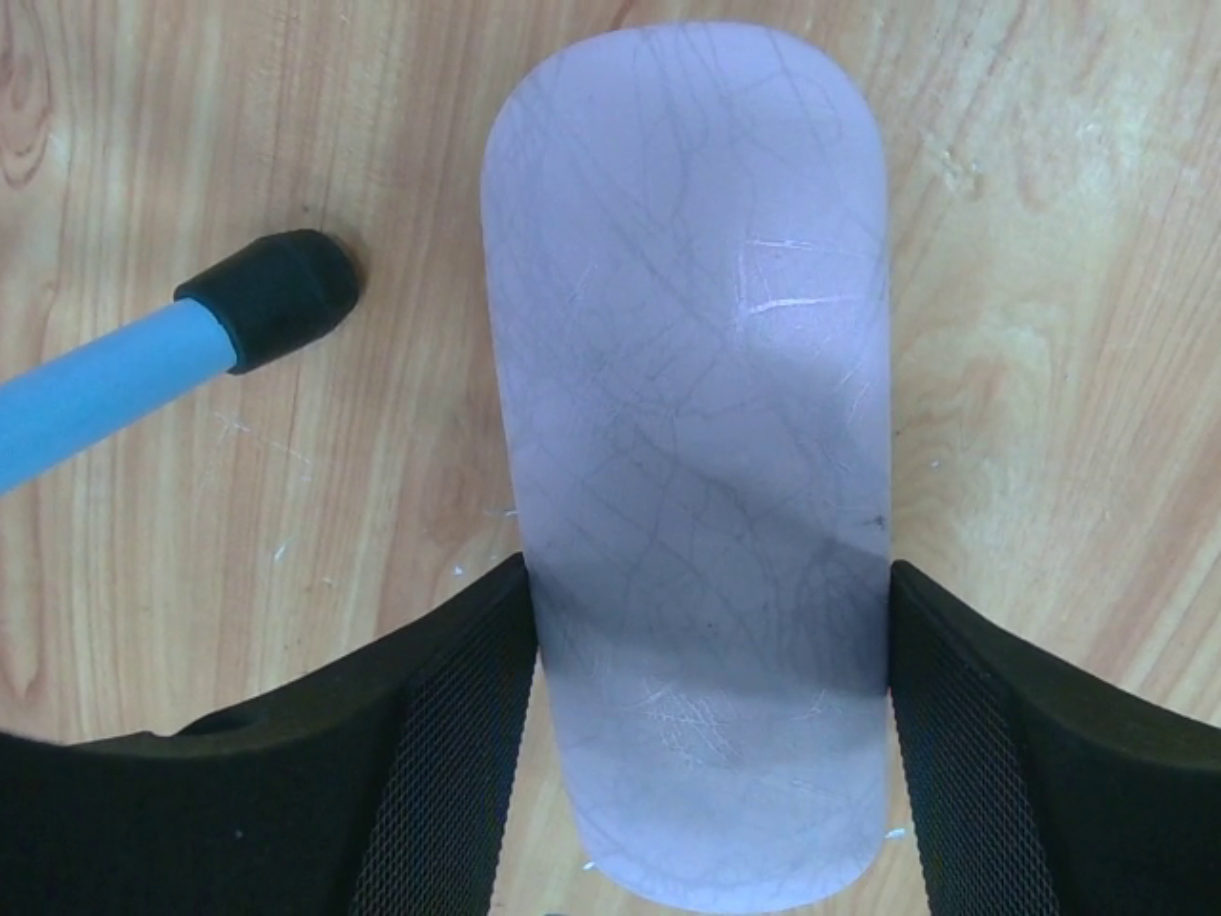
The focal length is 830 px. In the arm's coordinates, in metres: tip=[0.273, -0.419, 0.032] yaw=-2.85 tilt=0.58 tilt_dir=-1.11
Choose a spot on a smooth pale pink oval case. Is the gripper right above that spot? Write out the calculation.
Smooth pale pink oval case: at (689, 256)
Spot straight below the gripper: (708, 568)
Error right in the image ~ 0.000 m
Error up in the image ~ 0.055 m
Image right, in the arm's axes = (cos(yaw), sin(yaw)) = (cos(-2.85), sin(-2.85)) = (-0.958, -0.287)
Image up, in the arm's axes = (-sin(yaw), cos(yaw)) = (0.287, -0.958)
Move = error right * image right + error up * image up = 0.000 * (-0.958, -0.287) + 0.055 * (0.287, -0.958) = (0.016, -0.053) m
Goal = tip + move = (0.273, -0.419) + (0.016, -0.053) = (0.289, -0.472) m
Length of the move = sqrt(0.016**2 + (-0.053)**2) = 0.055 m
Lined up (within 0.02 m)? 0.055 >= 0.02, so no
